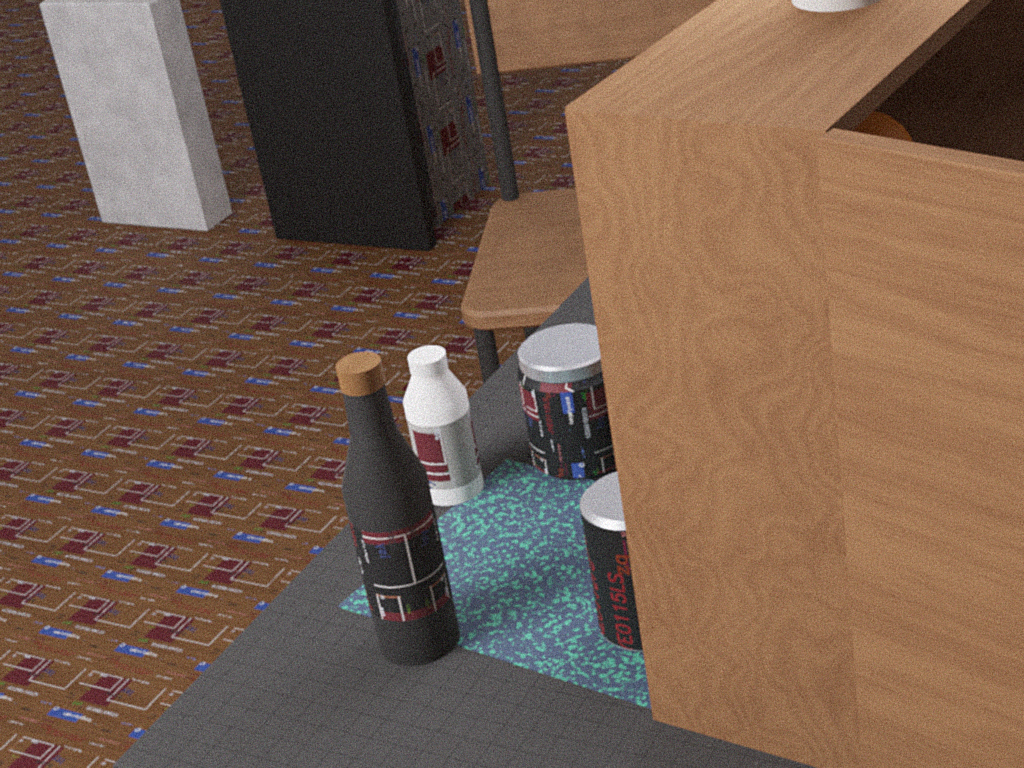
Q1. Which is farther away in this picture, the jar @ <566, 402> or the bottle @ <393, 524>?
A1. The jar

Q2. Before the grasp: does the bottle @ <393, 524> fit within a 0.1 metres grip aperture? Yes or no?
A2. Yes

